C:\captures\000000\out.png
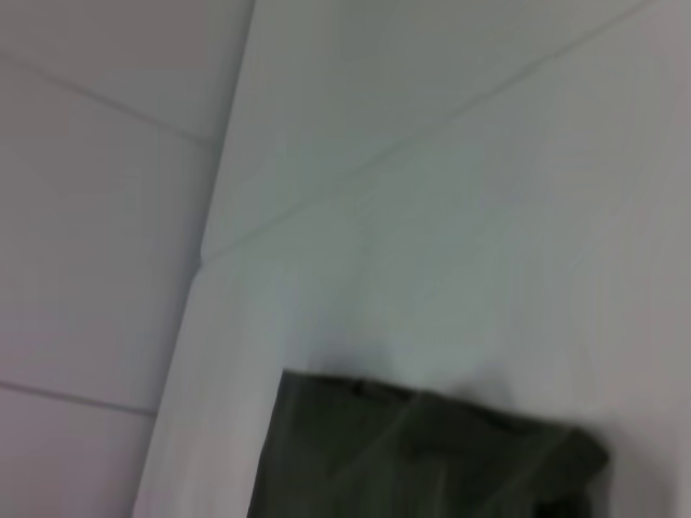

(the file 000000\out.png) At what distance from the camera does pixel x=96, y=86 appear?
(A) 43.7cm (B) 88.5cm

B

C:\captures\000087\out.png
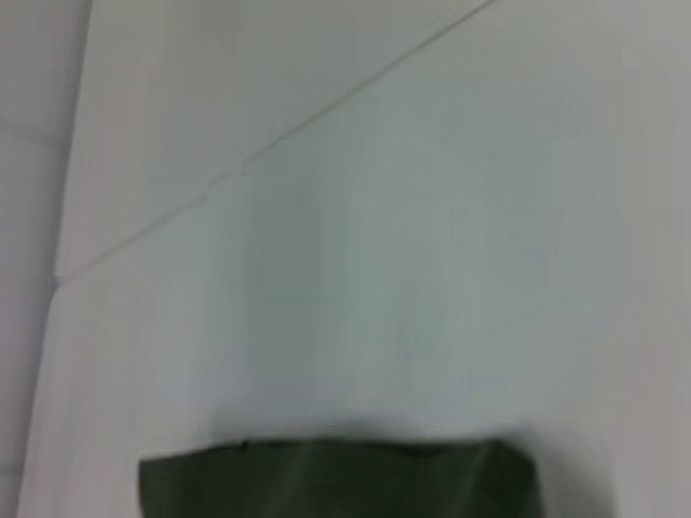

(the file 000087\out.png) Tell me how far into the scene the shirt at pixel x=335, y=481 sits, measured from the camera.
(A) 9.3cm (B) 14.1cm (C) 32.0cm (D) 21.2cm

C

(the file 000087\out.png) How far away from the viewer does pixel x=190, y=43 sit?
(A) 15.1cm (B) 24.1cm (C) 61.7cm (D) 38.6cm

C

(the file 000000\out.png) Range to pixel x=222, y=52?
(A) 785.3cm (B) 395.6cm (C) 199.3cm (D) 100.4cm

D

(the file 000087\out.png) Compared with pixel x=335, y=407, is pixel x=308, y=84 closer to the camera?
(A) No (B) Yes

A

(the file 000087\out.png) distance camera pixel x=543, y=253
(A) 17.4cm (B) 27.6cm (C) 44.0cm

B

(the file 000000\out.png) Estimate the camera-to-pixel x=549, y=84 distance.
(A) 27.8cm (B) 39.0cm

B

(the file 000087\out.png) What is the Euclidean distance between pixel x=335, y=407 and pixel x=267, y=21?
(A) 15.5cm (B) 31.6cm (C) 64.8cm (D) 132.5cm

B

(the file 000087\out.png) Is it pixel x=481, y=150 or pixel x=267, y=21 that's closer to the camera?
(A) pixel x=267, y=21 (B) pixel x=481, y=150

B

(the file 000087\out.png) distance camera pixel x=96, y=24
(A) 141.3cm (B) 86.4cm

B

